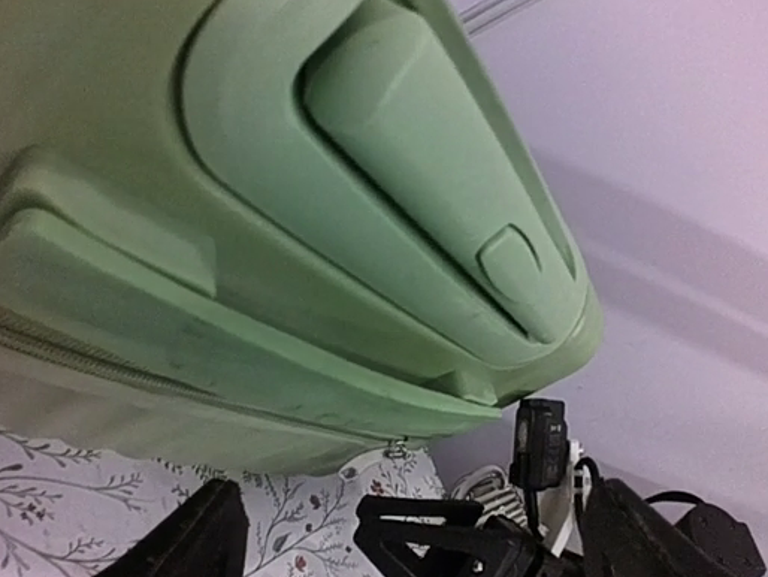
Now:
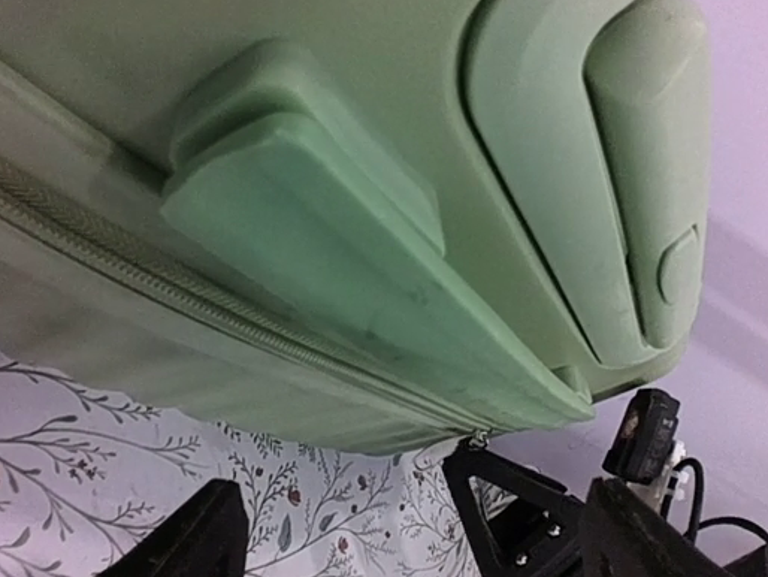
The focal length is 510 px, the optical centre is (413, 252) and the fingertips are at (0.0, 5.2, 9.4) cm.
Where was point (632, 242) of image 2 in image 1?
[447, 251]
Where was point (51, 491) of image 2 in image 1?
[6, 533]
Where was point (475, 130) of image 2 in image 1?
[216, 179]
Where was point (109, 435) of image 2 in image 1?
[54, 479]
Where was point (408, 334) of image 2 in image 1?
[208, 363]
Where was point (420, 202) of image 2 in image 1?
[183, 251]
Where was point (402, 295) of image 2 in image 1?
[178, 332]
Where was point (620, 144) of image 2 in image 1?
[368, 166]
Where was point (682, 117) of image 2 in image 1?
[420, 132]
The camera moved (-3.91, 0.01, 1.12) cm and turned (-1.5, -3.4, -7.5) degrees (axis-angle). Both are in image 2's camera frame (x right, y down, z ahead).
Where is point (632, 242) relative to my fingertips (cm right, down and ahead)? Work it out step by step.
Match in image 1: (447, 251)
Lens distortion: too large to triangulate
Depth by eye: about 11.8 cm
Right of the camera: about 5.4 cm
Down from the camera: about -0.2 cm
Offset = (right, down, depth) - fingertips = (5.4, -0.2, 11.8) - (0.0, 5.2, 9.4) = (5.4, -5.4, 2.4) cm
Between the fingers? no
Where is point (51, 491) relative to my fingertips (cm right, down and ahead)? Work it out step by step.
Match in image 1: (6, 533)
Lens distortion: too large to triangulate
Depth by eye: about 15.0 cm
Right of the camera: about -14.2 cm
Down from the camera: about 9.4 cm
Offset = (right, down, depth) - fingertips = (-14.2, 9.4, 15.0) - (0.0, 5.2, 9.4) = (-14.2, 4.2, 5.6) cm
Between the fingers? no
